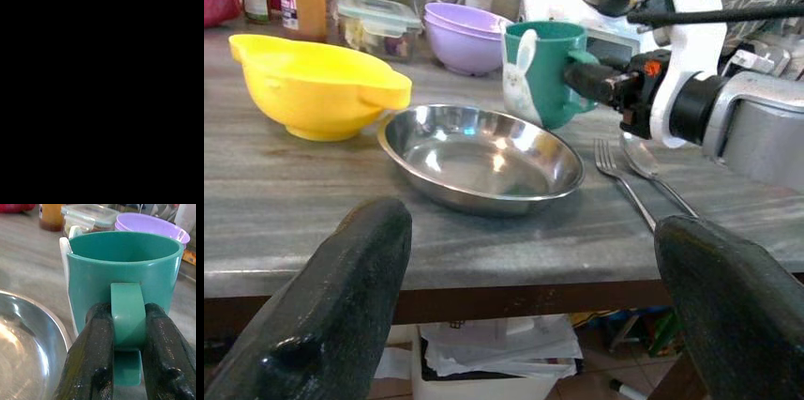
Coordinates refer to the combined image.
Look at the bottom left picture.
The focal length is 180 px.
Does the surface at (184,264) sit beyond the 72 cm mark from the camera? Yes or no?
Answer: no
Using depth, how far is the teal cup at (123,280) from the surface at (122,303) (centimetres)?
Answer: 1.8
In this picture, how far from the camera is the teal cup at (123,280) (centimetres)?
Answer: 9.2
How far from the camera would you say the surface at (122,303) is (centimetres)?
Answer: 7.9
